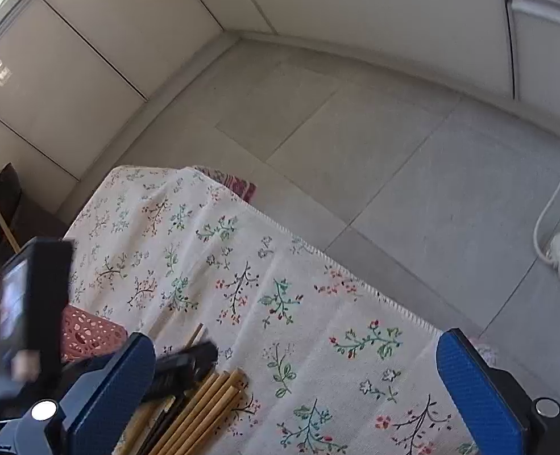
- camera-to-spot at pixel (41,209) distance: 102.4 cm
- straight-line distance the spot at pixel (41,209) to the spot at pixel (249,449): 115.4 cm
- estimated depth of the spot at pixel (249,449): 24.5 cm
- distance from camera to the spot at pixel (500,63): 42.7 cm
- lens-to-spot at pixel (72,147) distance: 113.2 cm
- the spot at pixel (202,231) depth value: 38.5 cm
